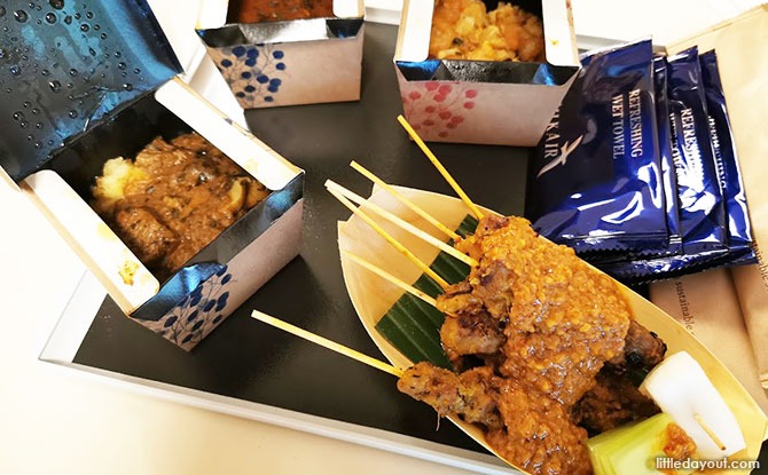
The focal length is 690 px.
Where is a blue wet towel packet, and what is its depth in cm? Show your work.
Location: (603, 159)
Edge pixels: (592, 253), (619, 47)
Size in the image = sqrt((619 - 592)**2 + (253 - 47)**2) = 208 px
True size ~ 11.8 cm
Distance from the camera = focal length * true size / size in the image = 690 * 11.8 / 208 = 39.1 cm
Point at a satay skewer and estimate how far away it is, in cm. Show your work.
Location: (401, 223)
Edge pixels: (326, 181), (477, 264)
Size in the image = sqrt((477 - 326)**2 + (264 - 181)**2) = 172 px
True size ~ 8.3 cm
Distance from the camera = focal length * true size / size in the image = 690 * 8.3 / 172 = 33.3 cm
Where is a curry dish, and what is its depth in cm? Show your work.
Location: (174, 199)
Edge pixels: (101, 215), (257, 181)
Size in the image = sqrt((257 - 101)**2 + (215 - 181)**2) = 160 px
True size ~ 8.2 cm
Distance from the camera = focal length * true size / size in the image = 690 * 8.2 / 160 = 35.4 cm
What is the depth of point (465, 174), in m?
0.44
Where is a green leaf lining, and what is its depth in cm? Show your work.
Location: (421, 315)
Edge pixels: (404, 354), (469, 215)
Size in the image = sqrt((469 - 404)**2 + (354 - 215)**2) = 153 px
True size ~ 8.0 cm
Distance from the camera = focal length * true size / size in the image = 690 * 8.0 / 153 = 36.1 cm
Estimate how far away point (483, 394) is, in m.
0.31
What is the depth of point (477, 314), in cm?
32.3
